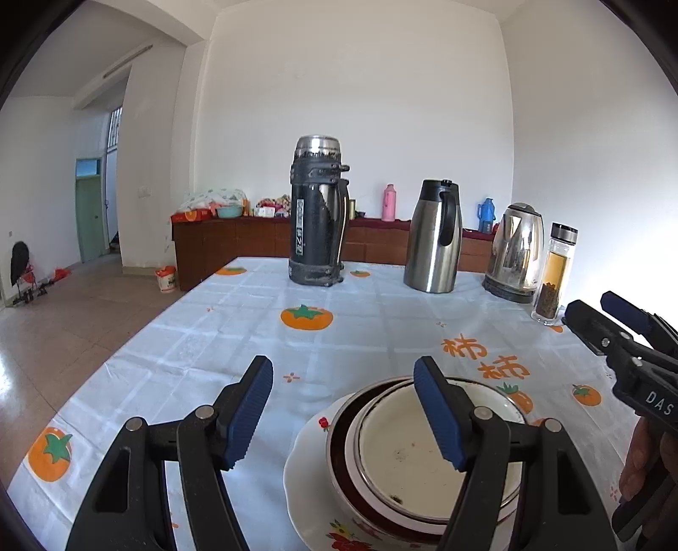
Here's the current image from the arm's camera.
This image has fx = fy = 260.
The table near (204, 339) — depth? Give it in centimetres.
34.4 cm
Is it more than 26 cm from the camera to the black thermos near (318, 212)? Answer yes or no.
yes
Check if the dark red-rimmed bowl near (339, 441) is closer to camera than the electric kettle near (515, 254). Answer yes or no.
yes
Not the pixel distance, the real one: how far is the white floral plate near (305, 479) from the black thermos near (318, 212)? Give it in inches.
19.0 in
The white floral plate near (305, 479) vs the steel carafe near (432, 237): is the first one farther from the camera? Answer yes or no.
no
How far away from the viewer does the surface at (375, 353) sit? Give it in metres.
0.348 m
